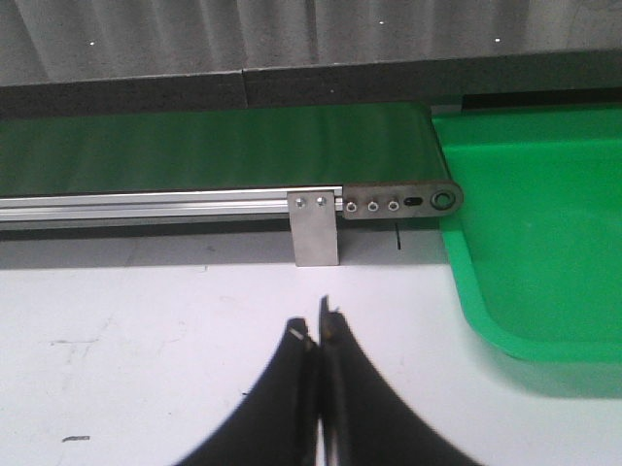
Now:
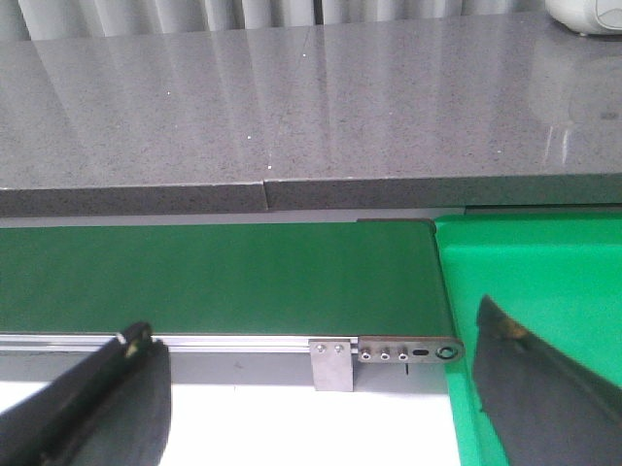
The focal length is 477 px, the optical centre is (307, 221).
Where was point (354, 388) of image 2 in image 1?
[340, 261]
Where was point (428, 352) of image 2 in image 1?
[421, 201]
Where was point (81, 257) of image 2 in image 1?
[38, 140]
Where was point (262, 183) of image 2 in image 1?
[241, 72]
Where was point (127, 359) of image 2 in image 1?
on the gripper
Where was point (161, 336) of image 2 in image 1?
[118, 194]
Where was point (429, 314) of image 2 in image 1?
[423, 166]
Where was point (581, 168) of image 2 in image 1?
[586, 46]
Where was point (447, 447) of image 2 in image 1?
[446, 307]
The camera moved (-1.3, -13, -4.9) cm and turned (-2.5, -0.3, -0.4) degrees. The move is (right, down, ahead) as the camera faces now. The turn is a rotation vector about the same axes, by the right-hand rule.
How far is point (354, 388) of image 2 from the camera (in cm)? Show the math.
Same point in image 1: (340, 261)
Lens distortion: small
With the camera's turn undone = (340, 261) rotated by (2.5, 0.3, 0.4) degrees = (342, 240)
Parallax in y = 240 − 388 = -148 px
Pixels from centre = 240 − 221 = 19 px
Depth = (focal length × move down − pixels from centre × move ahead) / parallax = (477 × (-13) − 19 × (-4.9)) / (-148) = (-6201 − (-93.1)) / (-148) = -6107.9 / (-148) = 41.3 cm
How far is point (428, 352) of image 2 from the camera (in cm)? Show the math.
Same point in image 1: (421, 201)
Lens distortion: small
With the camera's turn undone = (421, 201) rotated by (2.5, 0.3, 0.4) degrees = (424, 181)
Parallax in y = 181 − 352 = -171 px
Pixels from centre = 181 − 221 = -40 px
Depth = (focal length × move down − pixels from centre × move ahead) / parallax = (477 × (-13) − (-40) × (-4.9)) / (-171) = (-6201 − 196) / (-171) = -6397 / (-171) = 37.4 cm
